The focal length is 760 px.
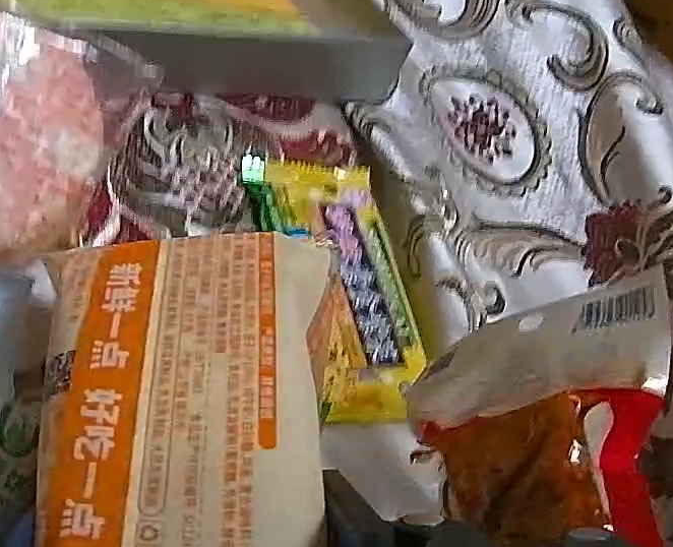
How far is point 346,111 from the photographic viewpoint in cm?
34.9

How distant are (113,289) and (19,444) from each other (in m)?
0.05

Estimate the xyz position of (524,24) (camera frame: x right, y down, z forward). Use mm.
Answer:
(107, -135, 395)

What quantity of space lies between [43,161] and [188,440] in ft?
0.37

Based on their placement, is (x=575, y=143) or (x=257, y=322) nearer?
(x=257, y=322)

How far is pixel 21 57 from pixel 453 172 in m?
0.21

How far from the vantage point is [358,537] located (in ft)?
0.36

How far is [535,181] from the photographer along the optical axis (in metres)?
0.36

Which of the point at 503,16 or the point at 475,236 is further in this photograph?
the point at 503,16

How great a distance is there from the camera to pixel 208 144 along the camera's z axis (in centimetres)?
28.6

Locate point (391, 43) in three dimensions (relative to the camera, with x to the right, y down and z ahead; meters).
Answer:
(0.027, -0.102, 0.331)

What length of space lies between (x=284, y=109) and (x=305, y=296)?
0.594 feet

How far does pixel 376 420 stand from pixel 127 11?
21.1 centimetres

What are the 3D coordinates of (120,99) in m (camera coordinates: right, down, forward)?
(-0.063, -0.053, 0.217)

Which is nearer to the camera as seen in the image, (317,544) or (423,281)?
(317,544)

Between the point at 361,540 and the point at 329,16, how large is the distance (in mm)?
323

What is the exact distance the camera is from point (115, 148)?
0.22 meters

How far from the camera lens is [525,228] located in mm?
346

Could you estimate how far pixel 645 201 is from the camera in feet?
1.06

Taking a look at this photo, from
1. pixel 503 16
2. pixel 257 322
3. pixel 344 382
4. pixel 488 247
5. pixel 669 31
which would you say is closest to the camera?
pixel 257 322

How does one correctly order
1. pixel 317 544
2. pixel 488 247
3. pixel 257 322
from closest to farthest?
1. pixel 317 544
2. pixel 257 322
3. pixel 488 247

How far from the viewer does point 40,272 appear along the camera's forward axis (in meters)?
0.21

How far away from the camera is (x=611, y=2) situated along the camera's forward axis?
39.2cm
